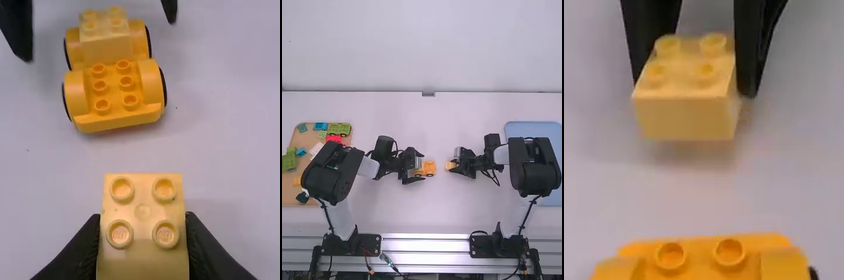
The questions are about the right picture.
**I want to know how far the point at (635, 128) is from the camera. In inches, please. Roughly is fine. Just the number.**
8

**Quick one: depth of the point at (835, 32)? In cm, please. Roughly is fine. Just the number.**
23

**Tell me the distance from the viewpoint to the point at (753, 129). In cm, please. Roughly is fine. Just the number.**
19

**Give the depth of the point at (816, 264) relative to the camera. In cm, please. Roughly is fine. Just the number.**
15

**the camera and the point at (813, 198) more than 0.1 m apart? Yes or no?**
yes

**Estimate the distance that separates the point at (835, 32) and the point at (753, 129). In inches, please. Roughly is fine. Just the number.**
3

